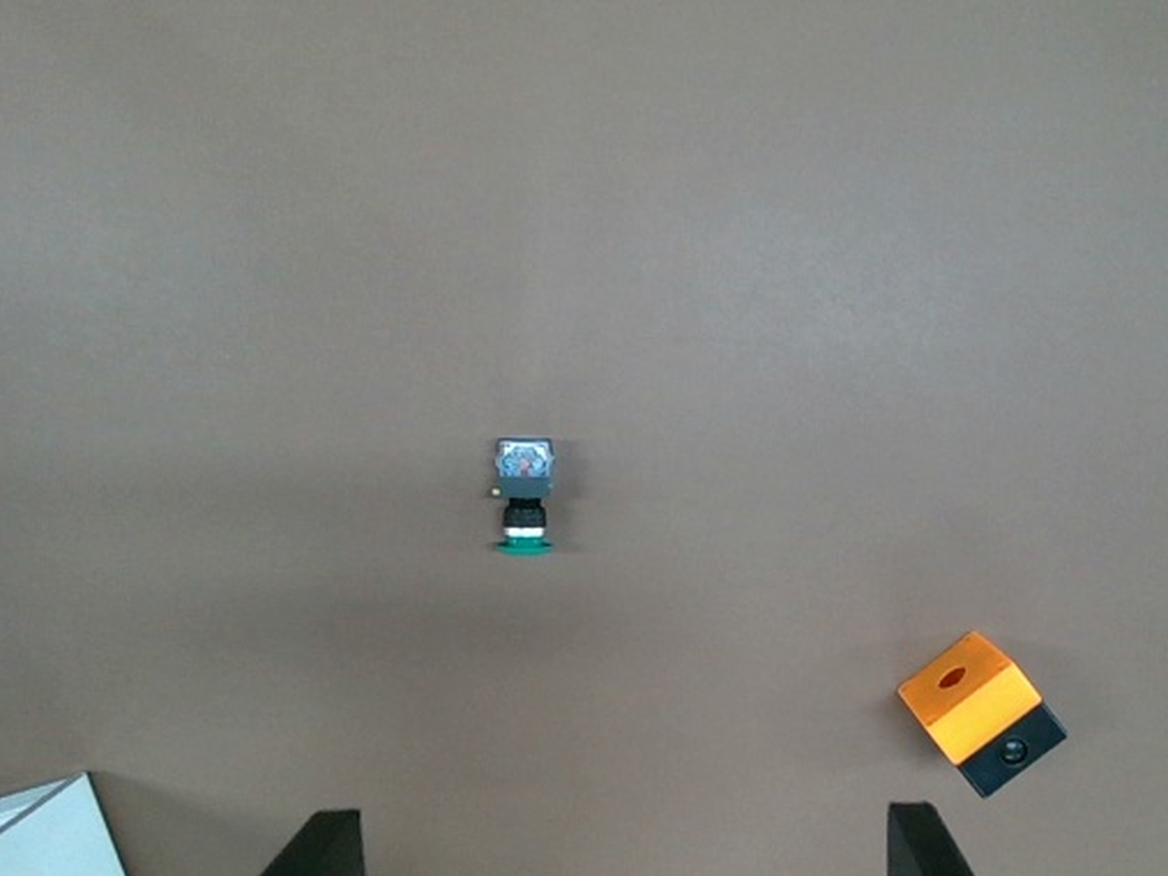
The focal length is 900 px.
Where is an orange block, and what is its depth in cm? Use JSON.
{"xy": [973, 690], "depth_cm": 58.0}
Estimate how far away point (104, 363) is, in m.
0.596
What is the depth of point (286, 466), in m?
0.611
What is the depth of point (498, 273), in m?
0.596
